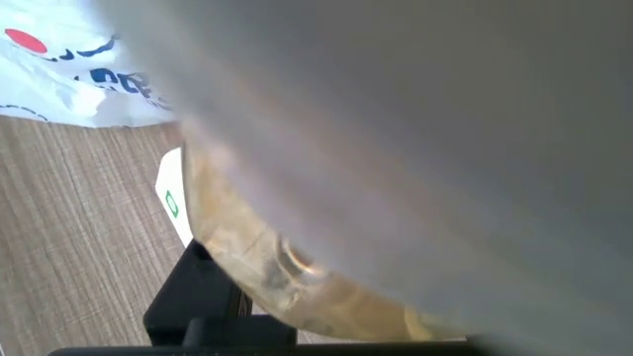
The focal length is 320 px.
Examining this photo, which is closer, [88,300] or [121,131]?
[88,300]

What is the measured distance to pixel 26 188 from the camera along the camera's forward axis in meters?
0.21

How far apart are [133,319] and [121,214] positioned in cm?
7.1

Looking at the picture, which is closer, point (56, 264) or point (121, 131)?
point (56, 264)

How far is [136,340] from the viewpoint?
0.19 m

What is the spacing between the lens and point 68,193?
21.5 centimetres

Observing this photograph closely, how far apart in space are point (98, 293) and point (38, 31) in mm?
146

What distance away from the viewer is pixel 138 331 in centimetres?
19.6

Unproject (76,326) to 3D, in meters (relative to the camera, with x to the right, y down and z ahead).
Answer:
(-0.136, 0.085, 0.185)

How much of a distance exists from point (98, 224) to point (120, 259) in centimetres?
2.8

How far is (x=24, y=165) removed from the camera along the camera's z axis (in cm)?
21.2

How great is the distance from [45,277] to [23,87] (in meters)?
0.12

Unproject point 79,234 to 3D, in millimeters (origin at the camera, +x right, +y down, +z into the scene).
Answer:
(-151, 36, 207)

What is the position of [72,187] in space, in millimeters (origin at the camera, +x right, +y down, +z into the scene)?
(-164, 6, 218)

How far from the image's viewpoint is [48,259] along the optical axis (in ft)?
0.64

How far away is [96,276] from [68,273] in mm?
15

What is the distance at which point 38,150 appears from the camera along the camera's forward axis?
0.22 m

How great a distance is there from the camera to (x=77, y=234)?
0.21 m

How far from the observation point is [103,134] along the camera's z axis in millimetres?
242

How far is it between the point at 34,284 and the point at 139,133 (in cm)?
11.9
